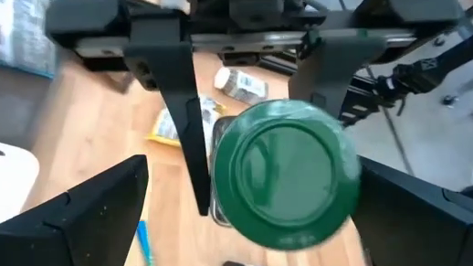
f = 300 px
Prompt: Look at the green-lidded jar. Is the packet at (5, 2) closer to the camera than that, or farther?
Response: farther

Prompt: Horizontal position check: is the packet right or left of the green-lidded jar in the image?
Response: left

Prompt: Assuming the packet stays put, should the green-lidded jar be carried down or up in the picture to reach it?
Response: up

